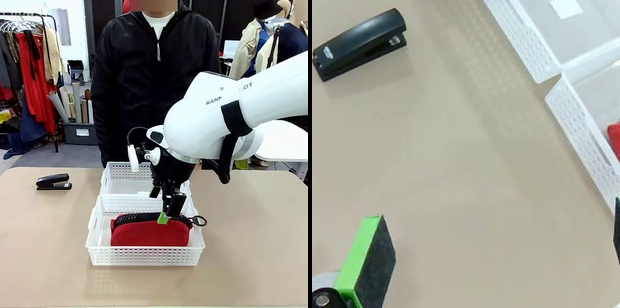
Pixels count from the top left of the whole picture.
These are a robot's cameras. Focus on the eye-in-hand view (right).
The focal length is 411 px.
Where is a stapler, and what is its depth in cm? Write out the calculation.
Location: (360, 44)
Edge pixels: (313, 65), (405, 24)
Size in pixels = sqrt((405 - 313)^2 + (65 - 24)^2) = 101 px
True size ≈ 11.9 cm
Distance from the camera = focal length * true size / size in pixels = 411 * 11.9 / 101 = 48.4 cm
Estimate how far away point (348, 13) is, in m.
0.523
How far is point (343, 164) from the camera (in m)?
0.448
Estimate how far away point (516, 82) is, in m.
0.557
